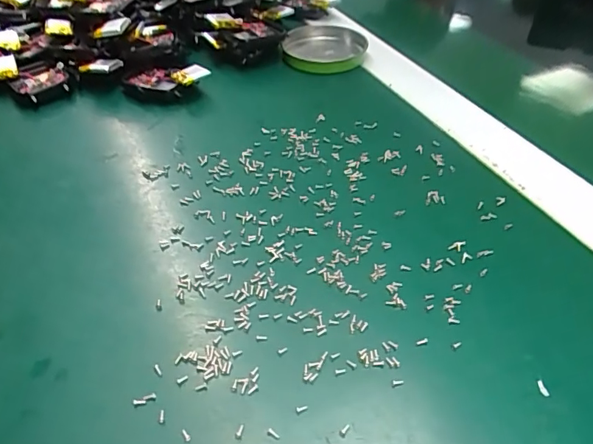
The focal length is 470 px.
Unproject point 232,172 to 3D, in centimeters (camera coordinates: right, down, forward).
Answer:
(-3.6, -2.8, 26.2)

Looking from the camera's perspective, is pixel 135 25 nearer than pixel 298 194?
No

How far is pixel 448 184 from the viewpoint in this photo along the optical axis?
253mm

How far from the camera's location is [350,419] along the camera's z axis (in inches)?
6.51

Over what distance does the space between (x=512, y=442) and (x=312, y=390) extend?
0.231 feet

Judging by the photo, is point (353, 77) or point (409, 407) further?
point (353, 77)

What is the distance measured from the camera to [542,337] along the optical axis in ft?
0.617

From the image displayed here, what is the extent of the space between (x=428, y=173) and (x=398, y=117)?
0.178ft

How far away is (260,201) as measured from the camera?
0.246 m

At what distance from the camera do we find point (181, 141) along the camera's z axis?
11.21 inches

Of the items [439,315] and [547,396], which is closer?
[547,396]

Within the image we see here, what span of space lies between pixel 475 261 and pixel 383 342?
0.064 metres

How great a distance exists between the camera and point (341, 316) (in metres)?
0.194

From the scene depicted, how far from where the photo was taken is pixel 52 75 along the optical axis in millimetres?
329

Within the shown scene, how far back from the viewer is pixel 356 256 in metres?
0.219

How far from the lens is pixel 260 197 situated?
24.9 cm

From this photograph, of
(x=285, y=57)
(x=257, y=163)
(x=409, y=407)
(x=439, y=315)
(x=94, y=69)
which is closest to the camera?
(x=409, y=407)

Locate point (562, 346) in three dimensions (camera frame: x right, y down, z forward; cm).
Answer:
(10.5, 4.9, 18.5)

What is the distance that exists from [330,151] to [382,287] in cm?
10.1

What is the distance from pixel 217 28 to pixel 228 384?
0.262 meters

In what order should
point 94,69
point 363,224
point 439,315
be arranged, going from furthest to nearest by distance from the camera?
1. point 94,69
2. point 363,224
3. point 439,315

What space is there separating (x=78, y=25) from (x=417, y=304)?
30.5cm

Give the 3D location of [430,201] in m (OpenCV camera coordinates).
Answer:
(0.070, -0.011, 0.246)
